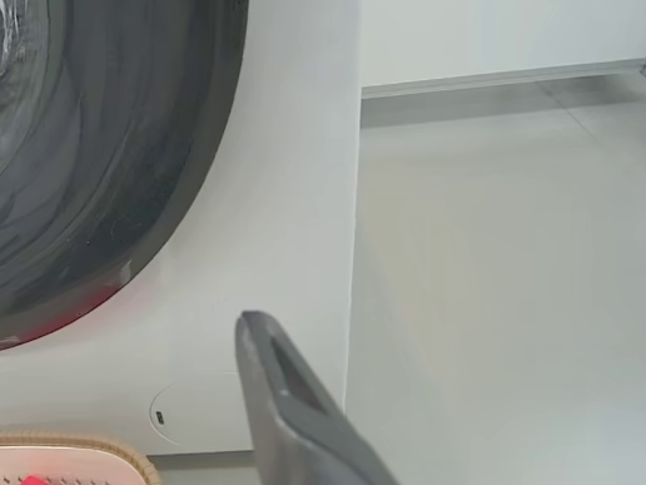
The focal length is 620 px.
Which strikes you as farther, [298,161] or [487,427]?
[487,427]

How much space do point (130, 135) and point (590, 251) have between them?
0.65 metres

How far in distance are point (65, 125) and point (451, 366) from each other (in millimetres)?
487

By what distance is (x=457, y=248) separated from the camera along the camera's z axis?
853 millimetres

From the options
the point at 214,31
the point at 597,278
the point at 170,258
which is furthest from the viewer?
the point at 597,278

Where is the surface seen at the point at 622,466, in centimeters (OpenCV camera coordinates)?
(25.1, 19.5, 59.9)

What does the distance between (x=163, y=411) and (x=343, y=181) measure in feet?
0.81

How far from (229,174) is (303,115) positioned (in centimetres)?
5.4

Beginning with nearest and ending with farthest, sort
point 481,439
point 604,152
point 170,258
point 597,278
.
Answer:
point 170,258, point 481,439, point 597,278, point 604,152

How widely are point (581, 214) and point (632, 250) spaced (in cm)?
8.1

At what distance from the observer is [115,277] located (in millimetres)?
382

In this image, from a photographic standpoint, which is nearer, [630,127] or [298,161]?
[298,161]

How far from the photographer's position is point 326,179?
40.8 centimetres

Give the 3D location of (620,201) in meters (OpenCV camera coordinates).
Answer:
(0.363, -0.047, 0.927)

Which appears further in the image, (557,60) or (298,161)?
(557,60)

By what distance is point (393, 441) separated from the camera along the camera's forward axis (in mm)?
607

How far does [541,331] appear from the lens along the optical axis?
2.405 ft

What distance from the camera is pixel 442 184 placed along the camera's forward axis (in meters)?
0.97

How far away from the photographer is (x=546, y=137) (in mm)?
1072

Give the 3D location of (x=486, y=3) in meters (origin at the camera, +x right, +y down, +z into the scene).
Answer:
(0.210, -0.323, 0.982)

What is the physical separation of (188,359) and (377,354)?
28.2 cm

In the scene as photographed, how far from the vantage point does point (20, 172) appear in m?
0.35

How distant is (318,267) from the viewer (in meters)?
0.45
